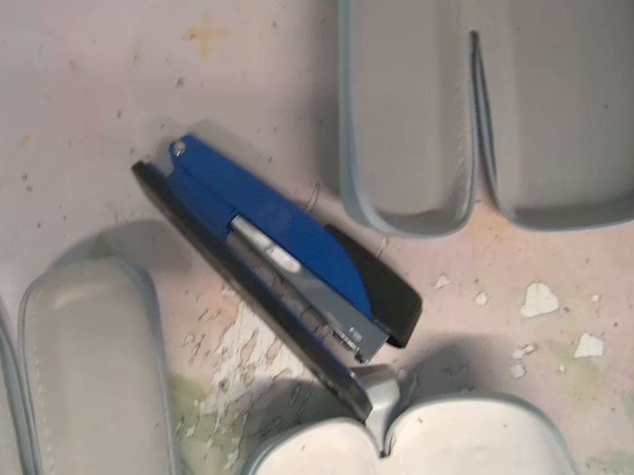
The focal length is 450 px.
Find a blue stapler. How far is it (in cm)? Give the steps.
Location: (337, 304)
Edge pixels: (178, 139), (379, 347)
Span in pixels = sqrt((379 - 178)**2 + (347 - 139)**2) = 289 px
Physical span ~ 13.9 cm
Depth = focal length * physical span / span in pixels = 450 * 13.9 / 289 = 21.6 cm
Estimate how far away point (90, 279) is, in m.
0.231
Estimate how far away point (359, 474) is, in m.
0.238
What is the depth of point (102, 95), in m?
0.249
